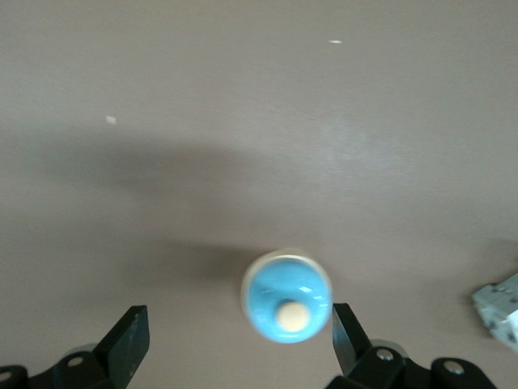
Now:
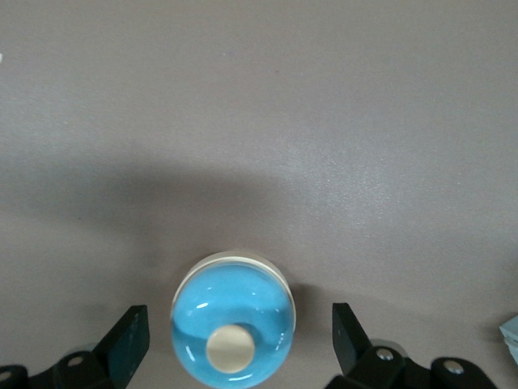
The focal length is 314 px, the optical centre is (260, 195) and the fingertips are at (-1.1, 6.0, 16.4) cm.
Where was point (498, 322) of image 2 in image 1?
[474, 291]
